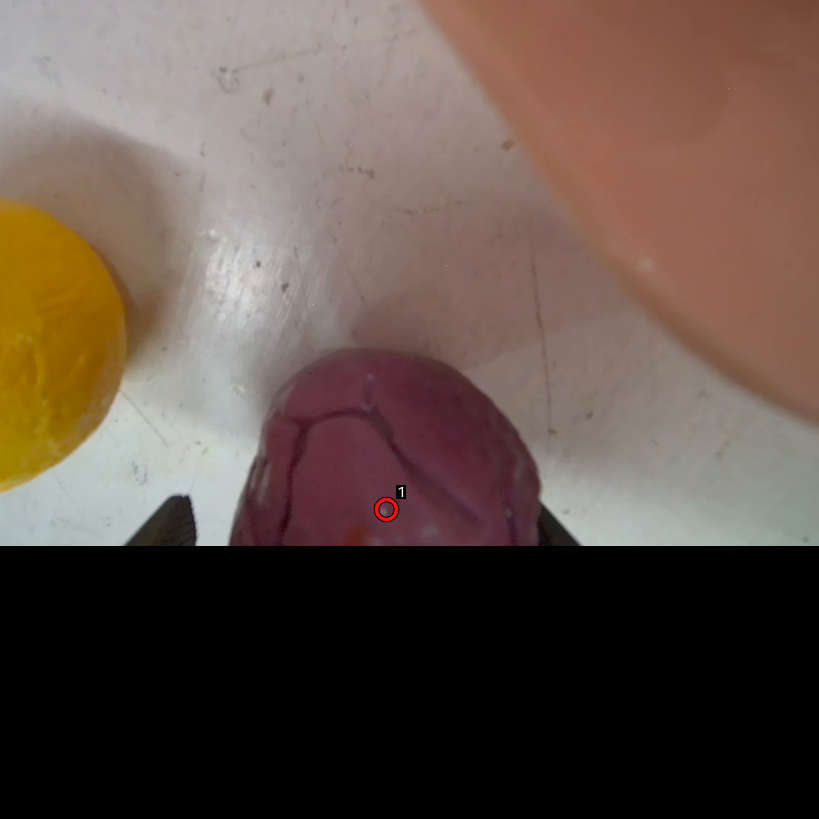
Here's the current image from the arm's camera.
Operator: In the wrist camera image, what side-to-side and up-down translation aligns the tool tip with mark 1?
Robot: Right 6mm; up 29mm
